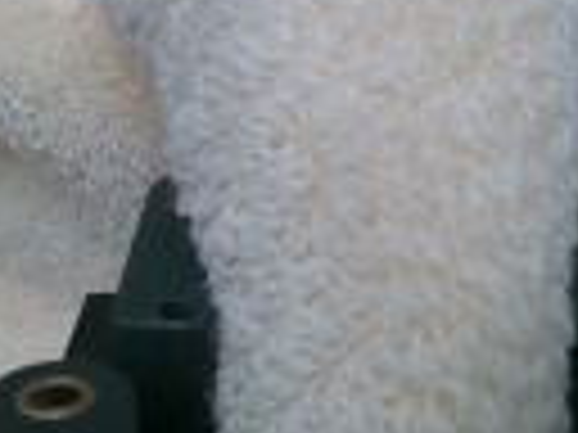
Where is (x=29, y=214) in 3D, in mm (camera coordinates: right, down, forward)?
(-37, 0, 137)

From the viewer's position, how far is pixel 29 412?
2.83 inches

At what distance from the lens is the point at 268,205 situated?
0.083 metres

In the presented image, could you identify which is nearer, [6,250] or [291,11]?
[291,11]

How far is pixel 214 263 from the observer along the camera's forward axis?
3.34 inches

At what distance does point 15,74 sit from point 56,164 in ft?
0.042

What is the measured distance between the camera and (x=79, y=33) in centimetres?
12.4

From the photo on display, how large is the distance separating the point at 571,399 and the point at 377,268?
1.9 centimetres

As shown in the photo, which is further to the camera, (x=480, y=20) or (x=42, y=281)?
(x=42, y=281)

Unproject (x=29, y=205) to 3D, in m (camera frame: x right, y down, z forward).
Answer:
(-0.037, -0.002, 0.137)

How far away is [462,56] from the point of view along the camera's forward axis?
84 mm

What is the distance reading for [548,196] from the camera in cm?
8.1

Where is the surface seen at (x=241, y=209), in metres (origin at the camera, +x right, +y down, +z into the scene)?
(-0.004, -0.001, 0.084)

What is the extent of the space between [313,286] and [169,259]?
0.016 meters

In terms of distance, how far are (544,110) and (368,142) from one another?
0.015 meters

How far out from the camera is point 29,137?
0.122 m

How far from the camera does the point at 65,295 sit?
13.8 cm

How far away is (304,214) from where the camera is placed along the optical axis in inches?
3.23
